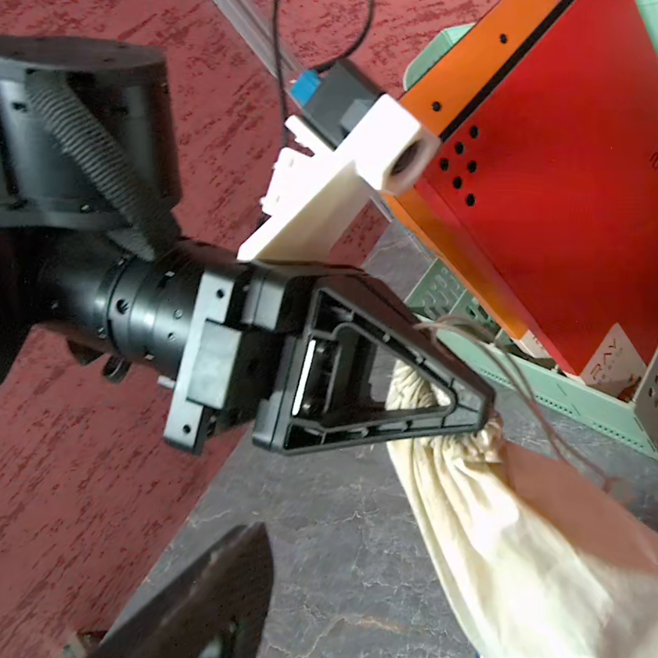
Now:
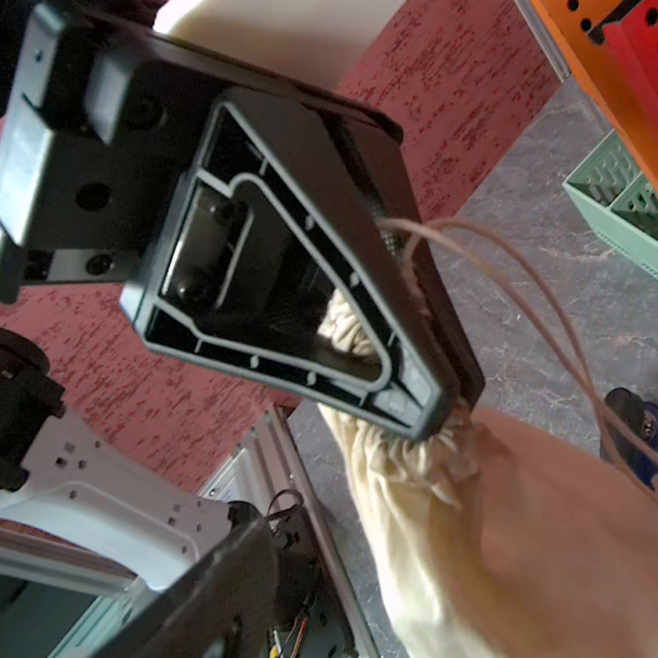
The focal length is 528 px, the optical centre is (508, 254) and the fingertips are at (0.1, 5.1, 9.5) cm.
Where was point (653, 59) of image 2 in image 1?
[451, 196]
